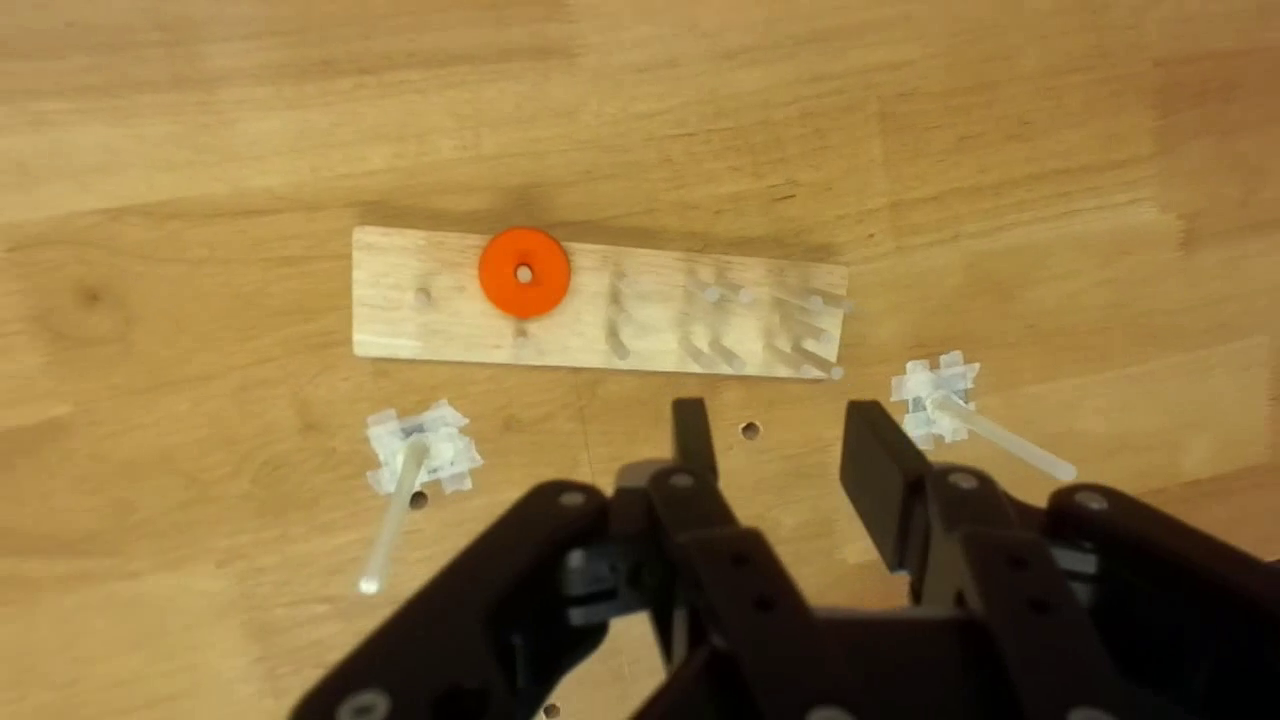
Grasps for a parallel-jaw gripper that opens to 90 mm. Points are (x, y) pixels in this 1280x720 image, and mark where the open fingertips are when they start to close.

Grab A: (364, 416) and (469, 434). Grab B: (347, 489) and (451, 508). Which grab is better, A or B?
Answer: B

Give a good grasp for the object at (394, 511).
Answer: [[362, 505], [429, 521]]

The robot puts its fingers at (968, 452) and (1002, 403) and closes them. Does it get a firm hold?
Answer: Yes

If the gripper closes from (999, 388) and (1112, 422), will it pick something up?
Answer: No

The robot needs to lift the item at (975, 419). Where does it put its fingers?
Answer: [[975, 456], [1006, 407]]

